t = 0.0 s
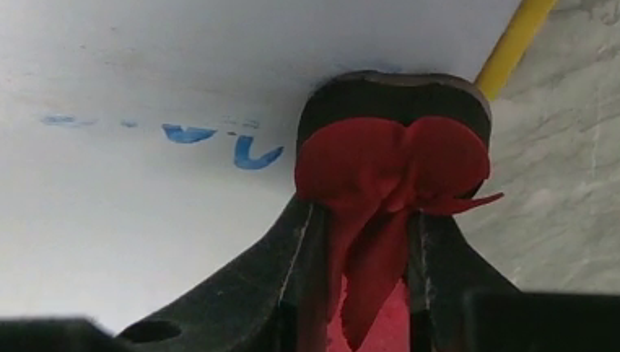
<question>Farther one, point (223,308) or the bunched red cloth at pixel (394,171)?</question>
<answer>the bunched red cloth at pixel (394,171)</answer>
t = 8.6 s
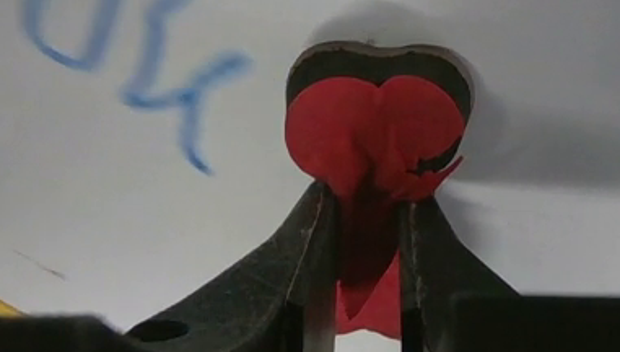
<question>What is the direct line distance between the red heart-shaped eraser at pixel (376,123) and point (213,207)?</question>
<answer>~6.6 centimeters</answer>
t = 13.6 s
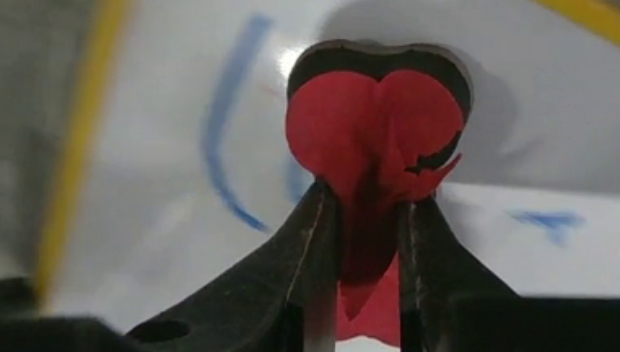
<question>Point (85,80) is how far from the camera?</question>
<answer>~18.2 centimeters</answer>
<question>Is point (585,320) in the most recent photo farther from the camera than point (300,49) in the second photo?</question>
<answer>nope</answer>
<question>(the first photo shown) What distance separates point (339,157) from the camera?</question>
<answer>~12.8 centimeters</answer>
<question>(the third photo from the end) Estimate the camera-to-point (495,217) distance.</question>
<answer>~19.0 centimeters</answer>
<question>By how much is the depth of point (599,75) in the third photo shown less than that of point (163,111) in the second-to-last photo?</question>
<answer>3.1 centimeters</answer>
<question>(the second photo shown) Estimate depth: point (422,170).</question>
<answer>~13.3 centimeters</answer>
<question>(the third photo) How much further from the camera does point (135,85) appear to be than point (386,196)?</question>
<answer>~4.1 centimeters</answer>
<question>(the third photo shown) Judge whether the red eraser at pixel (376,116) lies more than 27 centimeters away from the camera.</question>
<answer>nope</answer>
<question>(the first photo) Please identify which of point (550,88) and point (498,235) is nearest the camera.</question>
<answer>point (550,88)</answer>
